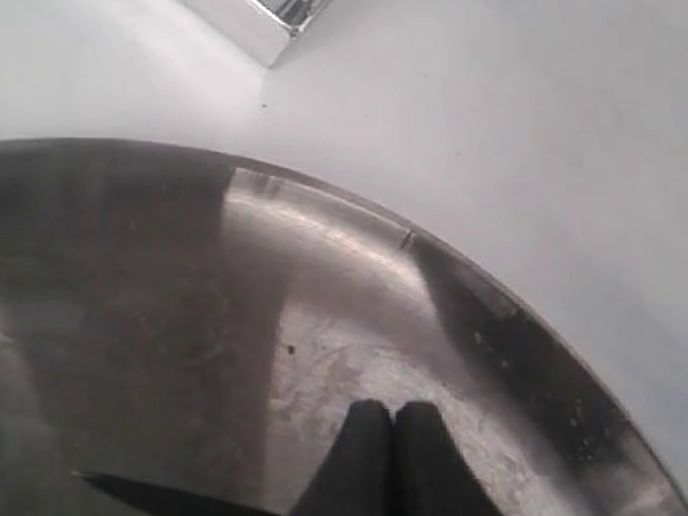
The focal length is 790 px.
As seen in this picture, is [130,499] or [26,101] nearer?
[130,499]

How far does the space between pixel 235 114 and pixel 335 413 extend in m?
0.096

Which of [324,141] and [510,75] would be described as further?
[510,75]

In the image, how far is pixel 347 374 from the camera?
7.40 inches

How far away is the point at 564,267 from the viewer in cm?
27.6

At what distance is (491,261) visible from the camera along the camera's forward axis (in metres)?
0.256

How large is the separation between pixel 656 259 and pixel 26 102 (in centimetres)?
23.5

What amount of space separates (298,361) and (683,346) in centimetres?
17.2

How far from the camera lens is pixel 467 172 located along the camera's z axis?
10.98 inches

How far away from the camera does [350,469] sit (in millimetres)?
94

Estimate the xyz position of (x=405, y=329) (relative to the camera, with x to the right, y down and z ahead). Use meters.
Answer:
(0.015, 0.018, 0.200)

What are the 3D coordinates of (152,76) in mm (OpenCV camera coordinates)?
(-53, -50, 223)

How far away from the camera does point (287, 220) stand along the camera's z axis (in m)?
0.193

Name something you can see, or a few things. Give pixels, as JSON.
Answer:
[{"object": "plate", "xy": [515, 366]}]

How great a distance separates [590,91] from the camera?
36.4 cm

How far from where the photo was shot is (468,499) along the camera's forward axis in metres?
0.087

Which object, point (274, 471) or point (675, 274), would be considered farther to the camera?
point (675, 274)

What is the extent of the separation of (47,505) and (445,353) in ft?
0.322
